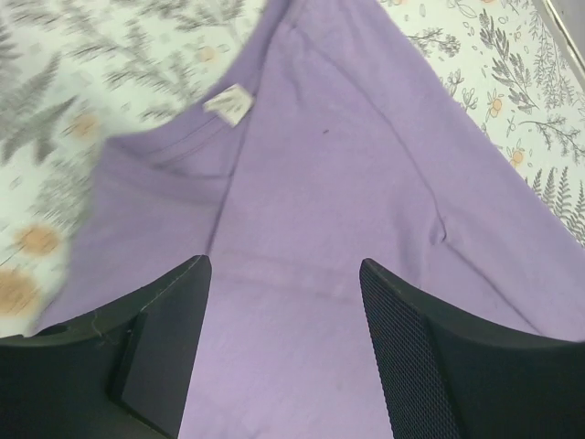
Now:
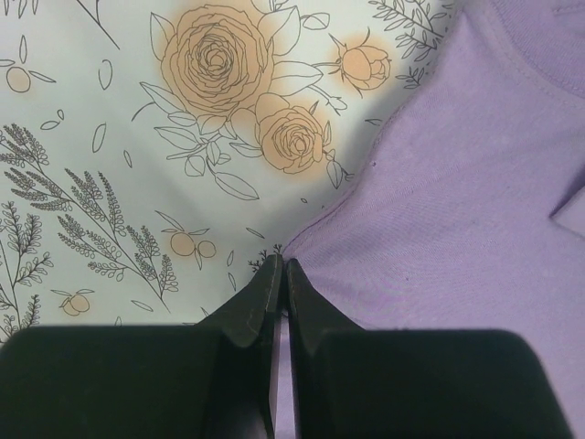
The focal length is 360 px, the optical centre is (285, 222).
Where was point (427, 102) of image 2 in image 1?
[84, 250]
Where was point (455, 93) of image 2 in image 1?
[99, 241]
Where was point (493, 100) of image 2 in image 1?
[123, 238]
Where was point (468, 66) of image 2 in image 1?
[100, 225]
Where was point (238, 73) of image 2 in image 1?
out of view
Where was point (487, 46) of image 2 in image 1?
[106, 213]
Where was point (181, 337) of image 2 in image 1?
on the gripper
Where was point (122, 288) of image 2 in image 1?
out of view
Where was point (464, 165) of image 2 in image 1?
[124, 275]
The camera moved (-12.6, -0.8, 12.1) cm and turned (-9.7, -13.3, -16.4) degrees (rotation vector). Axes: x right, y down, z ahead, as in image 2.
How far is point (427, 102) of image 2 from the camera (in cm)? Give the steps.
In image 1: (84, 250)
Lens distortion: small
Corrected for the turn = (84, 250) rotated by (9.7, 13.3, 16.4) degrees = (189, 148)
Parallax in x = 189 - 427 = -238 px
Pixels from centre = 189 - 285 = -96 px
Depth = (focal length · move right - pixels from centre · move ahead) / parallax = (360 · (-12.6) - (-96) · 12.1) / (-238) = (-4536 - (-1161.6)) / (-238) = -3374.4 / (-238) = 14.2 cm
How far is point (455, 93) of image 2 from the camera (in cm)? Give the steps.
In image 1: (99, 241)
Lens distortion: small
Corrected for the turn = (99, 241) rotated by (9.7, 13.3, 16.4) degrees = (203, 143)
Parallax in x = 203 - 455 = -252 px
Pixels from centre = 203 - 285 = -82 px
Depth = (focal length · move right - pixels from centre · move ahead) / parallax = (360 · (-12.6) - (-82) · 12.1) / (-252) = (-4536 - (-992.2)) / (-252) = -3543.8 / (-252) = 14.1 cm
